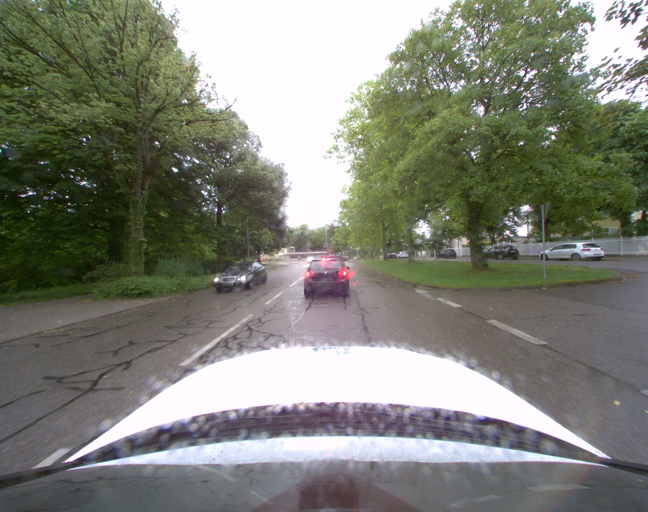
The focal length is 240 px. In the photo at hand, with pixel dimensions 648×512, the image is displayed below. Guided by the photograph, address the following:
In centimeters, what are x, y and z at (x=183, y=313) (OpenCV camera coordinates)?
(-416, 169, 698)

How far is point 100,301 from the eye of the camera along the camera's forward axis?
32.5ft

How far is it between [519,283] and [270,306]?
9284 millimetres

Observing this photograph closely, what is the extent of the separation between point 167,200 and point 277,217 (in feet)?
24.5

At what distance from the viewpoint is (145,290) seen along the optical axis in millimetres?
10699

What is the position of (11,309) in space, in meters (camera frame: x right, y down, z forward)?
(-11.48, 1.98, 8.78)

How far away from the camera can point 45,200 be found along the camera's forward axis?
13.4 m

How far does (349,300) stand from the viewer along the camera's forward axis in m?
8.24

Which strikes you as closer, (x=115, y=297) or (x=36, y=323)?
(x=36, y=323)

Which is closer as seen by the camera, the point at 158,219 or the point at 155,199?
the point at 155,199

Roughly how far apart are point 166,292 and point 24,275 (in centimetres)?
1250

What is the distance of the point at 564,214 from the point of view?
450 inches

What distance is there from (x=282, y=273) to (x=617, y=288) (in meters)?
21.1

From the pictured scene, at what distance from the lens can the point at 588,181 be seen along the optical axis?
329 inches

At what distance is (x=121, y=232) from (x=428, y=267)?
20384 millimetres

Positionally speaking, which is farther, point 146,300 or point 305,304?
point 146,300

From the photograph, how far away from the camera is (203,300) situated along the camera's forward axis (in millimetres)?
9174

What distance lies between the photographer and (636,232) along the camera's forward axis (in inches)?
780

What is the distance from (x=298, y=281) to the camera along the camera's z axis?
14595 millimetres

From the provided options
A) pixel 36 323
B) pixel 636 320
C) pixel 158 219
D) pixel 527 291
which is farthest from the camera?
pixel 158 219

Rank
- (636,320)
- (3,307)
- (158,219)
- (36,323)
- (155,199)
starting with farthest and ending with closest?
1. (158,219)
2. (155,199)
3. (3,307)
4. (36,323)
5. (636,320)

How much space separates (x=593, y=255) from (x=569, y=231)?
8625mm

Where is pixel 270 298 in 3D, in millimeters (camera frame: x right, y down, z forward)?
(-2114, 1581, 8819)
